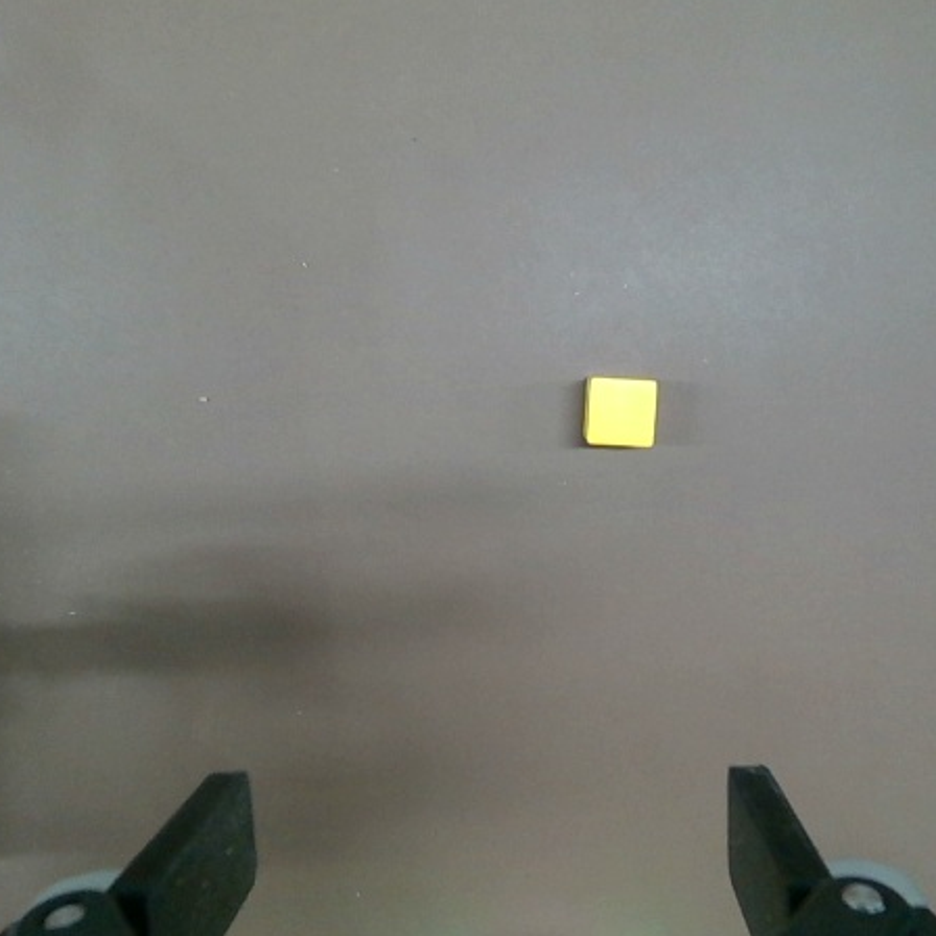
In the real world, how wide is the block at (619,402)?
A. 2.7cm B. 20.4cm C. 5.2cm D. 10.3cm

C

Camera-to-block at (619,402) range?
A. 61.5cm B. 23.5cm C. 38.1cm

A

